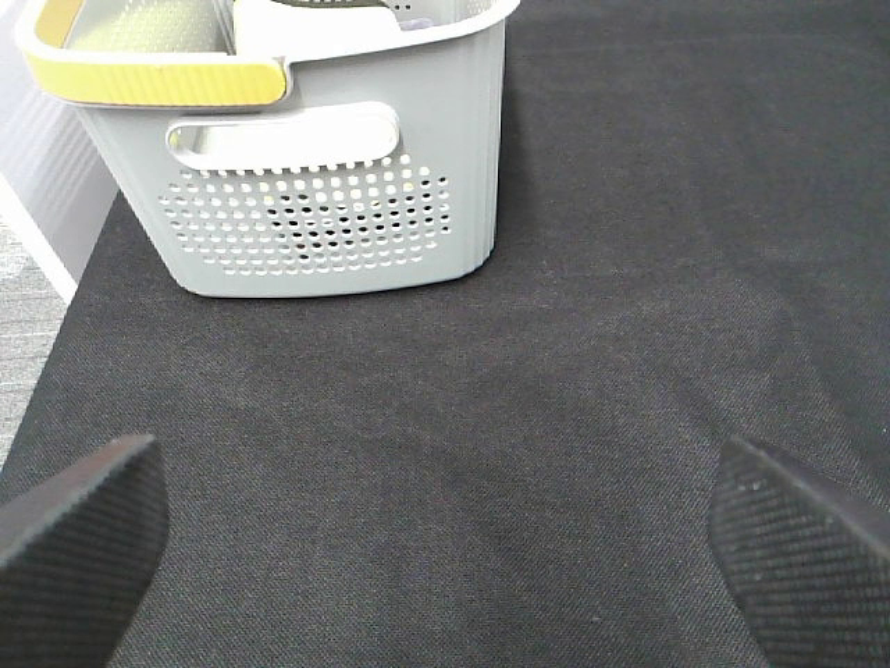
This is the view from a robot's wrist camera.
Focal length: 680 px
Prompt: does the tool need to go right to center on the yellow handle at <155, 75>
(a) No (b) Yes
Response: a

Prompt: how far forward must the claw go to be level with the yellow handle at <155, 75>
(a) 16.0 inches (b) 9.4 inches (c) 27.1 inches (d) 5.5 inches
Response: b

